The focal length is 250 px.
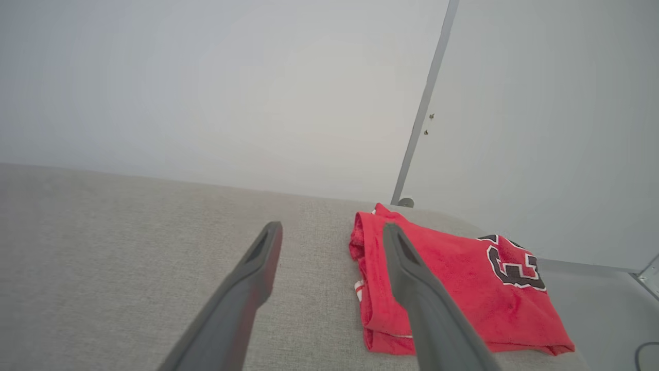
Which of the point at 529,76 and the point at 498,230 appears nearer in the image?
the point at 529,76

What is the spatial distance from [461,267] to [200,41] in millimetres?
533

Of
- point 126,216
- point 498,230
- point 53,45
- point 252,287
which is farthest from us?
point 498,230

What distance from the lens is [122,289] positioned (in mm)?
229

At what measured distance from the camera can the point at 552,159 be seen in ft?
2.003

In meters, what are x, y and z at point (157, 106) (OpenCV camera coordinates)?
(-0.340, -0.159, 0.502)

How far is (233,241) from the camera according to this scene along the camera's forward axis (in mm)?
298

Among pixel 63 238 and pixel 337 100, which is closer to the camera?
pixel 63 238

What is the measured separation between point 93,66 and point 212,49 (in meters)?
0.234

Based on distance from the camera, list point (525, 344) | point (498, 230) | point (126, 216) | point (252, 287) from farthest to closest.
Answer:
point (498, 230)
point (126, 216)
point (525, 344)
point (252, 287)

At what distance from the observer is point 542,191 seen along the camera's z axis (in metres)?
0.654

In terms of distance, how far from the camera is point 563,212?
685mm

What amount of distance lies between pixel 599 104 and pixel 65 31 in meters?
1.091

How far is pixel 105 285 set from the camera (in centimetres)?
22.9

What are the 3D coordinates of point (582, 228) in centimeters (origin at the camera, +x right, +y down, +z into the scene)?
(74.3, 12.3, 71.3)

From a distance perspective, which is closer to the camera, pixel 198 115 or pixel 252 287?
pixel 252 287

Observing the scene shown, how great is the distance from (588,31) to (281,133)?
0.653m

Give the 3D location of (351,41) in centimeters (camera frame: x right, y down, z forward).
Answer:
(4.4, -25.8, 45.1)

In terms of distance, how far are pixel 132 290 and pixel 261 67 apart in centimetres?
40.2

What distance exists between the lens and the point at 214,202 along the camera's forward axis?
0.367 metres

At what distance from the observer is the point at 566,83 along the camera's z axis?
1.723ft

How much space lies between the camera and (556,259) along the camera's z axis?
773mm

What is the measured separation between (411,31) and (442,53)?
0.267ft
